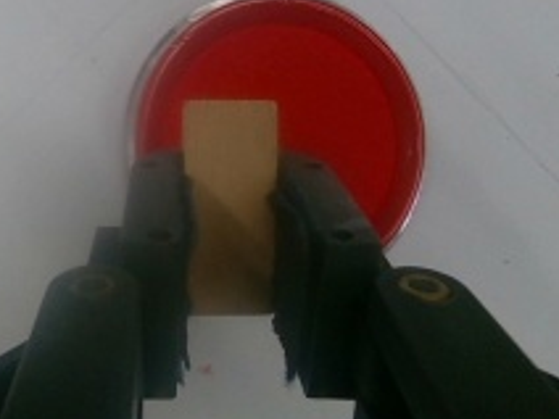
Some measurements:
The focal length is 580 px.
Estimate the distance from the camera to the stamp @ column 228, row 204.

9.4 cm.

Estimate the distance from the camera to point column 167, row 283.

7.6 cm.

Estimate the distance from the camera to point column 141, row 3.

15.1 cm.

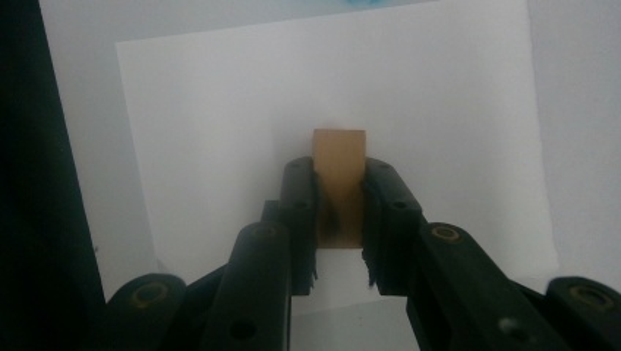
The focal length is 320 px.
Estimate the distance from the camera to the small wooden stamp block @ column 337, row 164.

9.2 cm.

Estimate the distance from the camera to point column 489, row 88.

12.1 cm.

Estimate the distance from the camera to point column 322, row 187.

9.2 cm.

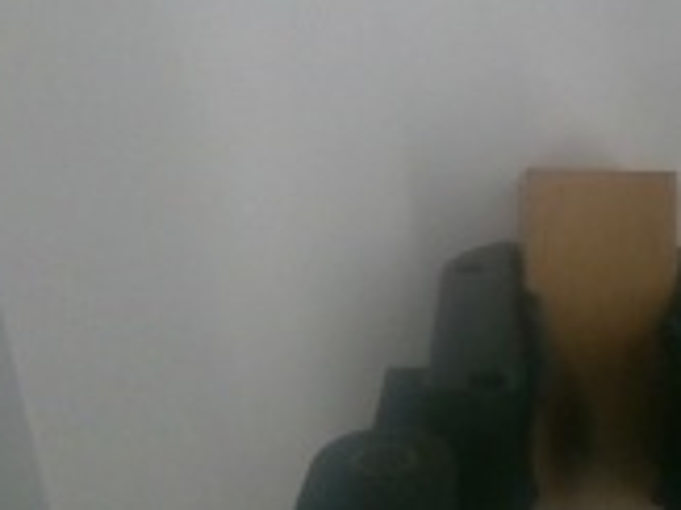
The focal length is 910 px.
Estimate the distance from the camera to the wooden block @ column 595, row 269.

8.6 cm.

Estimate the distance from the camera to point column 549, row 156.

10.9 cm.

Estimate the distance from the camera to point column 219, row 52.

11.3 cm.

